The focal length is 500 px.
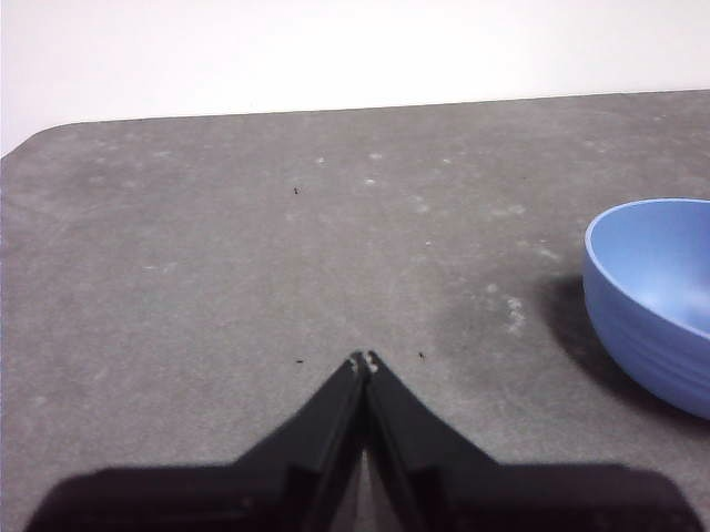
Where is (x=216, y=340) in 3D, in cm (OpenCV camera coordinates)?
(-9.3, 4.7, 32.1)

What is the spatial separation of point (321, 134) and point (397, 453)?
613 millimetres

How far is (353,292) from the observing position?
1.192 ft

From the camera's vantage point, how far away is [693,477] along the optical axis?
23.6cm

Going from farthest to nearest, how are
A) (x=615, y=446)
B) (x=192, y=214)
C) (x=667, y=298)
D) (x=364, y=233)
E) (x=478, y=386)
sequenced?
(x=192, y=214) > (x=364, y=233) > (x=667, y=298) > (x=478, y=386) > (x=615, y=446)

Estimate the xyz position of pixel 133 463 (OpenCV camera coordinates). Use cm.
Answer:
(-11.2, 9.6, 24.7)

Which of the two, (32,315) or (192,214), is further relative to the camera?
(192,214)

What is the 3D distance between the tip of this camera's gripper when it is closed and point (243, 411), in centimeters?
16.3

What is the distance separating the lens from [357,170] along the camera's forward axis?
556mm

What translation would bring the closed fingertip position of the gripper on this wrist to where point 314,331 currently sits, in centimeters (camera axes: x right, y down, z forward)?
(-3.2, 1.5, 19.4)

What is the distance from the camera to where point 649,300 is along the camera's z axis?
0.324 metres

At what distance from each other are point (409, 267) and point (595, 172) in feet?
0.909

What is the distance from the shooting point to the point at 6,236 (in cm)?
43.8

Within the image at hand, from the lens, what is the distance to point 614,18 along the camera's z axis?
73.9cm

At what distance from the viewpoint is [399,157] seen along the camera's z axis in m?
0.583

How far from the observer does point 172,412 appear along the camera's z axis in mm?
273

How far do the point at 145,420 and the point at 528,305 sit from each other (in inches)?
9.80

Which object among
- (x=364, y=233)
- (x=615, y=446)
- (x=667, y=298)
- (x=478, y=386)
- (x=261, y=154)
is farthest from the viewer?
(x=261, y=154)

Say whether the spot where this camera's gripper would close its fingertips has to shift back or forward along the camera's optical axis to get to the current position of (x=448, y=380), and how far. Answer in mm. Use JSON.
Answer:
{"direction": "forward", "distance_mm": 157}

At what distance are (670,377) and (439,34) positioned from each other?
61.7 cm

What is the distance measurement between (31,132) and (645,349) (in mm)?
799

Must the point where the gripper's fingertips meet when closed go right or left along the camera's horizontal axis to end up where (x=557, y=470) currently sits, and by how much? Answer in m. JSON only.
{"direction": "right", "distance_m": 0.022}

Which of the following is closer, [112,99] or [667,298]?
[667,298]

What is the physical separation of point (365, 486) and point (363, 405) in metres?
0.143

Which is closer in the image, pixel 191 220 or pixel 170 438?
pixel 170 438

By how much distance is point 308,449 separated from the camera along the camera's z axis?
8.3 cm

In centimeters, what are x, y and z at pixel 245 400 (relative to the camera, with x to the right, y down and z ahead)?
(-6.5, 7.4, 27.9)
